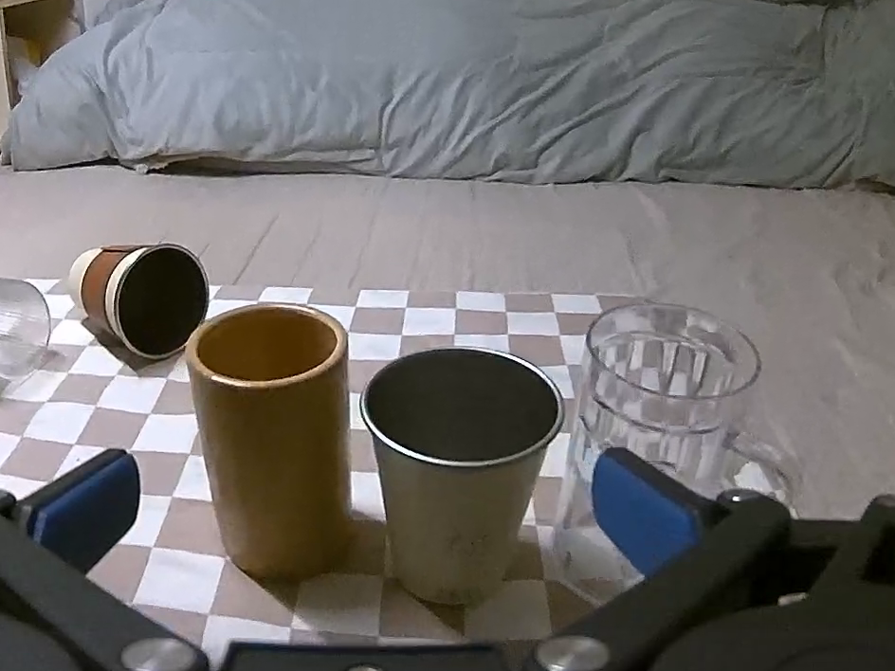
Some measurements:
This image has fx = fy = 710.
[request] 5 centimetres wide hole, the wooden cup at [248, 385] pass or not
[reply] No.
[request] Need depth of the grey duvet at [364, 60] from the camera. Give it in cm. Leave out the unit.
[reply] 112.7
